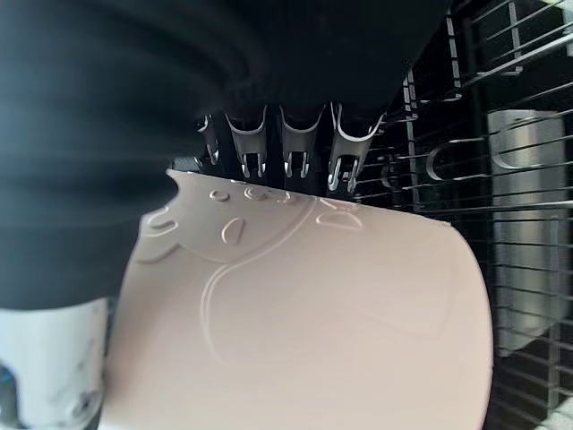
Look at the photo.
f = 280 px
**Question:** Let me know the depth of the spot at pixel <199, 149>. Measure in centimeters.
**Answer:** The spot at pixel <199, 149> lies at roughly 6.7 cm from the camera.

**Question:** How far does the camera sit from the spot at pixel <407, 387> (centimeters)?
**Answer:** The spot at pixel <407, 387> lies at roughly 7.5 cm from the camera.

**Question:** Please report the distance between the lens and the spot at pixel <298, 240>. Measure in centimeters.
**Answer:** The depth of the spot at pixel <298, 240> is 9.4 cm.

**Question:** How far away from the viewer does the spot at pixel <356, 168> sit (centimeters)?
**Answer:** The spot at pixel <356, 168> has a depth from the camera of 11.8 cm.

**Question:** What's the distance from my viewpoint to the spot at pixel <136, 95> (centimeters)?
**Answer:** The photo places the spot at pixel <136, 95> at a depth of 4.7 cm.

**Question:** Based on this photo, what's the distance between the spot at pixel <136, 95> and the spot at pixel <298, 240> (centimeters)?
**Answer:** The distance separating the spot at pixel <136, 95> and the spot at pixel <298, 240> is roughly 6.2 cm.

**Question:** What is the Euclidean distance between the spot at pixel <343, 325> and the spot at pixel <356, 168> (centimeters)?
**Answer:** The distance separating the spot at pixel <343, 325> and the spot at pixel <356, 168> is roughly 6.6 cm.

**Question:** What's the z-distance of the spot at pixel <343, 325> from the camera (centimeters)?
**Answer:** The distance from the camera to the spot at pixel <343, 325> comes out to 8.1 cm.

